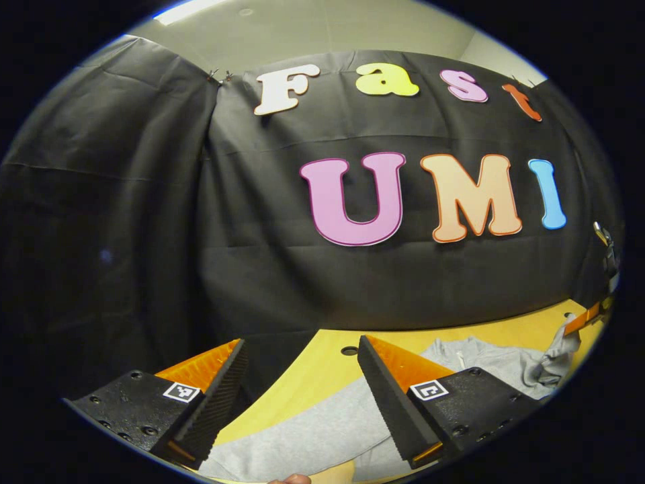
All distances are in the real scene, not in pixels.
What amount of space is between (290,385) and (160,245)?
21.32 inches

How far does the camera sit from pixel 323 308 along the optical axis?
2.222ft

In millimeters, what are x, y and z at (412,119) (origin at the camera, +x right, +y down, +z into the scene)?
(313, -466, 570)

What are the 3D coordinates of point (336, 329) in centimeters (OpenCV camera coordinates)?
(5.4, 33.6, 67.9)

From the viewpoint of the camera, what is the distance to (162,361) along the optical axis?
0.39 metres

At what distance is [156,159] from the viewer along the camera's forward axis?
0.44 metres

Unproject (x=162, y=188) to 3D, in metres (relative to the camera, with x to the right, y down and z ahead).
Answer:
(-0.459, -0.181, 0.478)

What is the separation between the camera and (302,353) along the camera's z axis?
54.6cm

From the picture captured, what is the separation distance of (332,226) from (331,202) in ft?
0.28

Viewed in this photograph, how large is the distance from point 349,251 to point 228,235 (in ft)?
1.33

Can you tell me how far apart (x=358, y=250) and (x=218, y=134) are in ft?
2.29

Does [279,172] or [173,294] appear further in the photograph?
[279,172]

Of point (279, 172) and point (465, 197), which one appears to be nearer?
point (465, 197)

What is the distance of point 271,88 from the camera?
0.67 m

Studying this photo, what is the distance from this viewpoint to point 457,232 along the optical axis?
564 mm

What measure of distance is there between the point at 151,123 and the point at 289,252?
0.66 meters

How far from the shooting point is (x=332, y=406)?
0.31m

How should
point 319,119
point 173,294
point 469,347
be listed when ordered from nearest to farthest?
point 469,347 < point 173,294 < point 319,119

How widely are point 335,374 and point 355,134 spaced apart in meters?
0.79

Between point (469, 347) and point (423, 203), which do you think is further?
point (423, 203)

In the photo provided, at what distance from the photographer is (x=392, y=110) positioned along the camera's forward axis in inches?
22.85

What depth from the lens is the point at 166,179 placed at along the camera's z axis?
0.49 metres

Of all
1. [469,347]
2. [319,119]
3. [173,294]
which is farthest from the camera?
[319,119]
